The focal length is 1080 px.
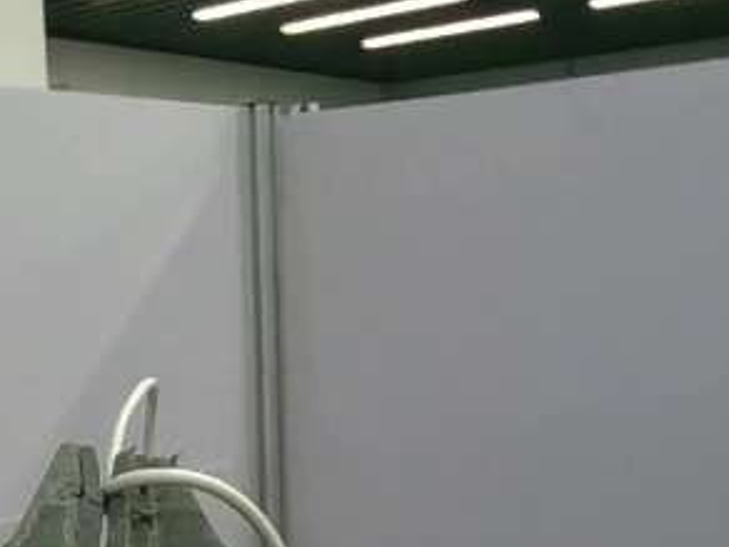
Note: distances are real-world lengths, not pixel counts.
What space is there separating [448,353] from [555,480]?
0.149 metres

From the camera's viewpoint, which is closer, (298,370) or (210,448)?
(210,448)

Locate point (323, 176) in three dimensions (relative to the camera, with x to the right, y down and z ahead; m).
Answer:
(-0.046, -0.097, 1.110)

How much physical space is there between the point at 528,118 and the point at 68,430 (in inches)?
18.99

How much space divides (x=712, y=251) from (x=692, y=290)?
0.035 metres

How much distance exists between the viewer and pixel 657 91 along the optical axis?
37.06 inches

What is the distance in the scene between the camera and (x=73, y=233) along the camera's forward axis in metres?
0.873

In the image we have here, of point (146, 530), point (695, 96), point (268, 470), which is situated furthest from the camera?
point (268, 470)

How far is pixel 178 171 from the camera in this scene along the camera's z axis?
3.244ft

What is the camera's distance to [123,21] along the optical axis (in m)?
4.144

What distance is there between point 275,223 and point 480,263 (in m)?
0.224

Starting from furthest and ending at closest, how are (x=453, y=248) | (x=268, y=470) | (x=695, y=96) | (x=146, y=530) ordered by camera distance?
1. (x=268, y=470)
2. (x=453, y=248)
3. (x=695, y=96)
4. (x=146, y=530)

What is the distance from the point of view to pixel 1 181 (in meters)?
0.802

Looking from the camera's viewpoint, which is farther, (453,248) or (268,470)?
(268,470)

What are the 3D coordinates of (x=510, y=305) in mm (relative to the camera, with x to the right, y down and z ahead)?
(124, 30, 1012)

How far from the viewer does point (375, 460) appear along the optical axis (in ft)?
3.586

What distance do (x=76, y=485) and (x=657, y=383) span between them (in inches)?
34.47

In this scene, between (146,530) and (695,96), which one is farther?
(695,96)

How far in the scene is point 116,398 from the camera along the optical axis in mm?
929

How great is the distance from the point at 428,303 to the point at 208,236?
21.7 cm

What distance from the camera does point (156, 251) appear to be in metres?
0.967

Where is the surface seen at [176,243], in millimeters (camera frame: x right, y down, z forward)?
(-175, -28, 990)

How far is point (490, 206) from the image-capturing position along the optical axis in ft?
3.344
